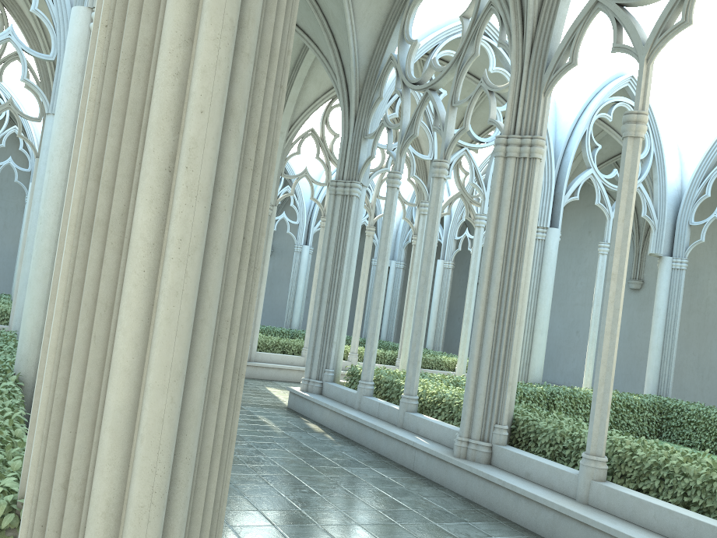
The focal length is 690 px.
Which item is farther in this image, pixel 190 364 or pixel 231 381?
pixel 231 381

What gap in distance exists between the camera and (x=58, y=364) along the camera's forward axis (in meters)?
2.32

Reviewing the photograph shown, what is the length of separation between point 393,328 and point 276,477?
19.8 metres

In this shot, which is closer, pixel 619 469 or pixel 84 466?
pixel 84 466

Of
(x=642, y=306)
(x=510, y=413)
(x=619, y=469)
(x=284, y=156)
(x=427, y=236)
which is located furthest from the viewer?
(x=642, y=306)

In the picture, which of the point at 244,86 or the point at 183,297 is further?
the point at 244,86

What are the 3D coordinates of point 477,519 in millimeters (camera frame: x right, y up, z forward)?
(1147, -2415, 6629)

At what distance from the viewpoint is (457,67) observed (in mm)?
9657

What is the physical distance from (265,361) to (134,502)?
47.0 feet

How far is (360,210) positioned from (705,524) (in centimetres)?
799

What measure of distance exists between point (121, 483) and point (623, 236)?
5.50m

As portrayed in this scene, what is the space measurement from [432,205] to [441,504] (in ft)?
13.6

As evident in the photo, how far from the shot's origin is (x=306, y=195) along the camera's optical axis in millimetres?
26403

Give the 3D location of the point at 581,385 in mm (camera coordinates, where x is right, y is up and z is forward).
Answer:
(7528, -3952, 23394)

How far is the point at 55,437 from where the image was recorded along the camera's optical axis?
7.56ft

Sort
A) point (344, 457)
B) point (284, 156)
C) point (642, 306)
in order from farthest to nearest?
point (642, 306)
point (284, 156)
point (344, 457)

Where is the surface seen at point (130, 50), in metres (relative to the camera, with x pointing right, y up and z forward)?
(-0.78, 0.75, 2.37)

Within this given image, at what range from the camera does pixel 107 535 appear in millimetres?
2214

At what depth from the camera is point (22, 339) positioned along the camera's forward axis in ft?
18.7

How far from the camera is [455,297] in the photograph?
30.6 meters

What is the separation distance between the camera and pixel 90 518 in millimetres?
2227

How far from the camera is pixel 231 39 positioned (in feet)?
7.60

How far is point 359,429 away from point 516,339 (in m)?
3.07
